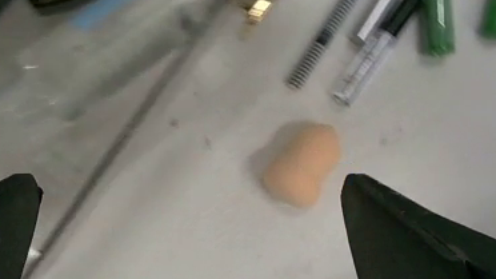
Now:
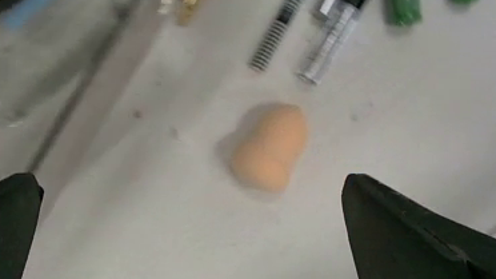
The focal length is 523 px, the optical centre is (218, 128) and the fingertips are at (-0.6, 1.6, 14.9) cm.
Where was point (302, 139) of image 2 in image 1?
[334, 159]
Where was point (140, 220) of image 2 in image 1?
[169, 226]
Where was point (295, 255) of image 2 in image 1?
[318, 271]
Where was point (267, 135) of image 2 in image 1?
[301, 152]
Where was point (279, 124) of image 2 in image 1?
[313, 143]
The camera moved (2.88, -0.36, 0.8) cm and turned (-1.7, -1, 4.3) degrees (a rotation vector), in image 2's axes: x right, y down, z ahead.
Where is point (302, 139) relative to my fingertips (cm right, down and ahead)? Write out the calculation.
In image 1: (334, 159)
Lens distortion: small
Without the rotation = (334, 159) rotated by (1.7, 1, -4.3) degrees = (345, 134)
Disparity in x = 345 - 302 = 43 px
Pixels from centre = 345 - 218 = 127 px
Depth = (focal length · move right - pixels from centre · move ahead) / disparity = (523 · 2.88 - 127 · 0.8) / 43 = (1506.24 - 101.6) / 43 = 1404.64 / 43 = 32.7 cm
Right of the camera = (x - centre x) · depth / focal length = (302 - 218) · 32.7 / 523 = 5.3 cm
Down from the camera = (y - centre y) · depth / focal length = (139 - 128) · 32.7 / 523 = 0.7 cm
Offset = (right, down, depth) - fingertips = (5.3, 0.7, 32.7) - (-0.6, 1.6, 14.9) = (5.9, -0.9, 17.8) cm
Would closing now pinch that exact spot? no
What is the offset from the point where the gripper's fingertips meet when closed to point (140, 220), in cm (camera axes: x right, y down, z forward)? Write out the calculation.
In image 1: (169, 226)
Lens distortion: small
Without the rotation = (169, 226) rotated by (1.7, 1, -4.3) degrees = (185, 213)
Disparity in x = 185 - 140 = 45 px
Pixels from centre = 185 - 218 = -33 px
Depth = (focal length · move right - pixels from centre · move ahead) / disparity = (523 · 2.88 - (-33) · 0.8) / 45 = (1506.24 - (-26.4)) / 45 = 1532.64 / 45 = 34.1 cm
Right of the camera = (x - centre x) · depth / focal length = (140 - 218) · 34.1 / 523 = -5.1 cm
Down from the camera = (y - centre y) · depth / focal length = (220 - 128) · 34.1 / 523 = 6.0 cm
Offset = (right, down, depth) - fingertips = (-5.1, 6.0, 34.1) - (-0.6, 1.6, 14.9) = (-4.5, 4.4, 19.2) cm
Would closing now pinch that exact spot? no
